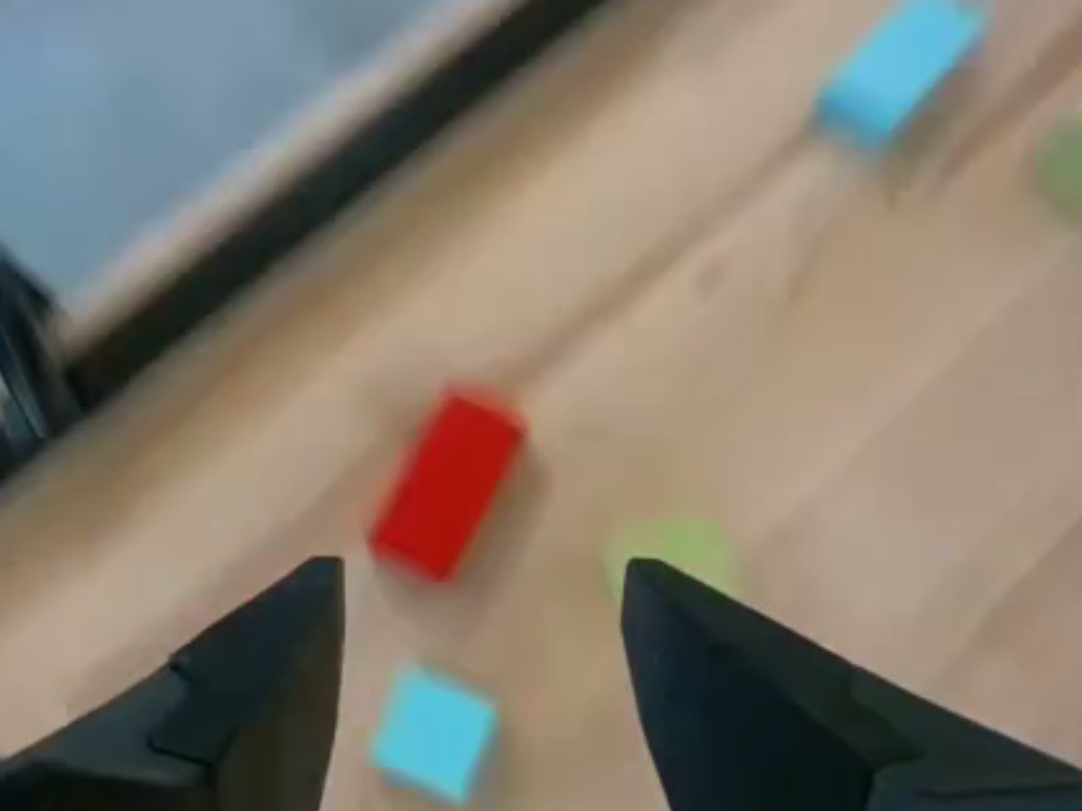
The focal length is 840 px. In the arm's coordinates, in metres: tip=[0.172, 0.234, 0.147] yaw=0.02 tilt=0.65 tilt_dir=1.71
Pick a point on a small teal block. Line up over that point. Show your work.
Small teal block: pixel (436, 732)
Going straight down, the gripper lands at: (502, 662)
Gap right in the picture ≈ -0.019 m
Gap up in the picture ≈ -0.021 m
Picture right, in the arm's axes = (cos(yaw), sin(yaw)) = (cos(0.02), sin(0.02)) = (1.000, 0.020)
Picture up, in the arm's axes = (-sin(yaw), cos(yaw)) = (-0.020, 1.000)
Move = gap right × picture right + gap up × picture up = -0.019 × (1.000, 0.020) + (-0.021) × (-0.020, 1.000) = (-0.019, -0.021) m
Goal = tip + move = (0.172, 0.234) + (-0.019, -0.021) = (0.153, 0.213) m
Length of the move = √((-0.019)² + (-0.021)²) = 0.028 m
Lined up before the move (within 0.02 m)? 0.028 ≥ 0.02, so no
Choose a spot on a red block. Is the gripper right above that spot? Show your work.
Red block: pixel (449, 487)
Going straight down, the gripper lands at: (502, 662)
Gap right in the picture ≈ -0.015 m
Gap up in the picture ≈ 0.052 m
Picture right, in the arm's axes = (cos(yaw), sin(yaw)) = (cos(0.02), sin(0.02)) = (1.000, 0.020)
Picture up, in the arm's axes = (-sin(yaw), cos(yaw)) = (-0.020, 1.000)
Move = gap right × picture right + gap up × picture up = -0.015 × (1.000, 0.020) + 0.052 × (-0.020, 1.000) = (-0.016, 0.052) m
Goal = tip + move = (0.172, 0.234) + (-0.016, 0.052) = (0.156, 0.286) m
Length of the move = √((-0.016)² + 0.052²) = 0.054 m
Lined up (within 0.02 m)? 0.054 ≥ 0.02, so no
